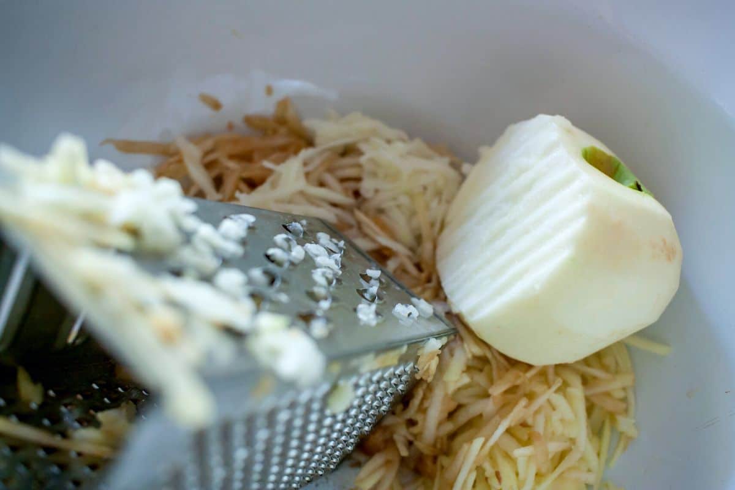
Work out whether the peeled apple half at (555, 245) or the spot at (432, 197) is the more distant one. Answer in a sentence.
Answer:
Between the peeled apple half at (555, 245) and the spot at (432, 197), the object deeper in the scene is the spot at (432, 197).
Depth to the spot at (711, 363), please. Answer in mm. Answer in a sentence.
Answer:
The camera sees the spot at (711, 363) at a depth of 251 mm.
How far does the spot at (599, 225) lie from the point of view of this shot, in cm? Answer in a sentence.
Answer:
The spot at (599, 225) sits 22.5 cm from the camera.
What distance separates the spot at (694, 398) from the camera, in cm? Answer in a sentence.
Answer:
Seen from the camera, the spot at (694, 398) lies at a depth of 25.2 cm.
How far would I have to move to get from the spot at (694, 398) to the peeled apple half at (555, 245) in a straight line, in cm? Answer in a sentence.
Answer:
The spot at (694, 398) and the peeled apple half at (555, 245) are 6.8 cm apart.
